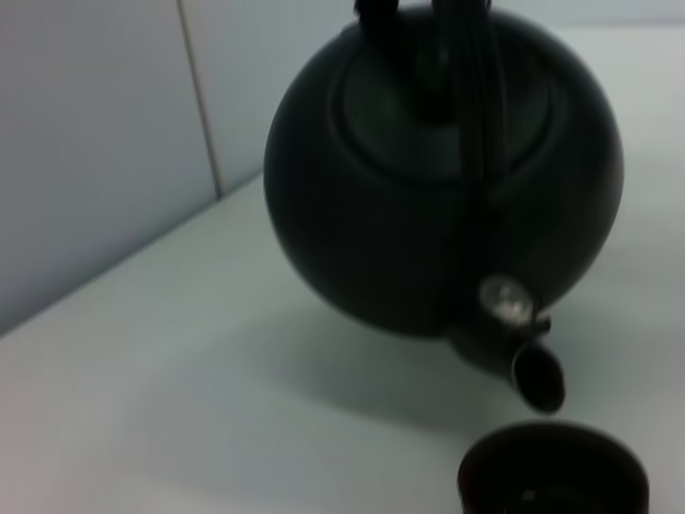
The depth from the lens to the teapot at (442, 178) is 10.5 in.
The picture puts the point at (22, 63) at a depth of 16.5 in.
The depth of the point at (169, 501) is 11.9 in.
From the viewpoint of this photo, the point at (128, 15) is 18.3 in away.
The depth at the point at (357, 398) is 13.4 in.
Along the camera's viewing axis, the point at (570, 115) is 10.5 in out.
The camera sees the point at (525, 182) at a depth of 10.4 in.
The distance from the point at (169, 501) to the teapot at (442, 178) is 5.7 in.
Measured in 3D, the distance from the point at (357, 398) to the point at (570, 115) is 5.4 in.
